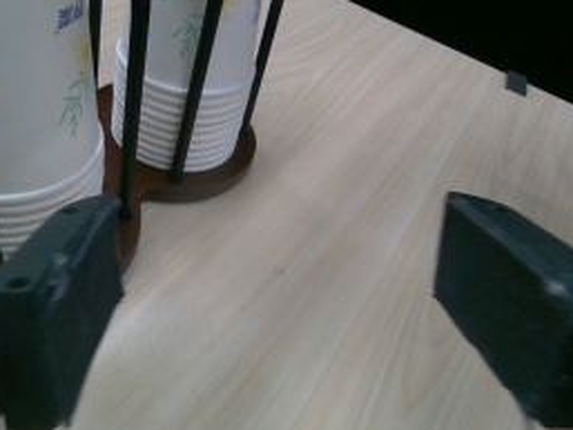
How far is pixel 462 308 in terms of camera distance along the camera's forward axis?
0.314 ft

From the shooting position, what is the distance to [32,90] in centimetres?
13.7

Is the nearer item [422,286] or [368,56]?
[422,286]

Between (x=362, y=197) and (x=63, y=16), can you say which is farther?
(x=362, y=197)

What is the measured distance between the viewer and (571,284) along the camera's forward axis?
0.235 ft

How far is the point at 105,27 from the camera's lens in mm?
365

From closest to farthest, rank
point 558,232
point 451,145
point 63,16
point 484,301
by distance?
point 484,301 < point 63,16 < point 558,232 < point 451,145

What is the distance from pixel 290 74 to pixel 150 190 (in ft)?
0.630

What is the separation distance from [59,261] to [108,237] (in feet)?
0.060

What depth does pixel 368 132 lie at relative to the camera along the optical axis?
1.186 feet

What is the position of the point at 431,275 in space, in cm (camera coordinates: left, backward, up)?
(-7.8, -27.7, -3.3)

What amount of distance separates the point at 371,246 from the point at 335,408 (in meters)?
0.100

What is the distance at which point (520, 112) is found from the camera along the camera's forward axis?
1.505ft

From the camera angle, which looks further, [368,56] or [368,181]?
[368,56]

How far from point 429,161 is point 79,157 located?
25.9 cm

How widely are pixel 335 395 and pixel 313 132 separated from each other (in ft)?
0.616

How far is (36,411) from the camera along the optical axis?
67 millimetres

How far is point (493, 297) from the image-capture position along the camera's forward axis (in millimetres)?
86

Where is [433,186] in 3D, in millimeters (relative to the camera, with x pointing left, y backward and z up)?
(-97, -337, 20)

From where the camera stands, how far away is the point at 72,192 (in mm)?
174

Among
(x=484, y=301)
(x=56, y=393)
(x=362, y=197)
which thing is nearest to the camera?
(x=56, y=393)

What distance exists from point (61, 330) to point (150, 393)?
12.9cm

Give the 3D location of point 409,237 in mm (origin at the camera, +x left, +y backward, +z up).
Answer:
(-70, -293, -13)
